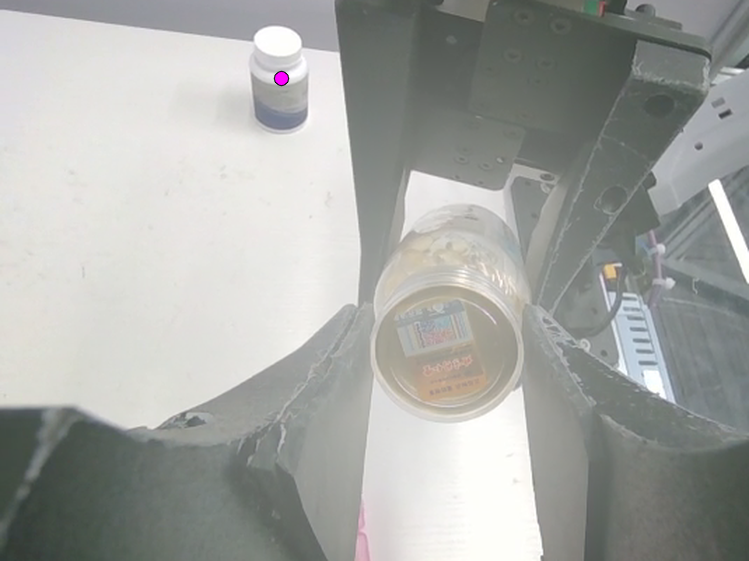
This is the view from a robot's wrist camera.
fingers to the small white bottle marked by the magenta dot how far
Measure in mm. 387
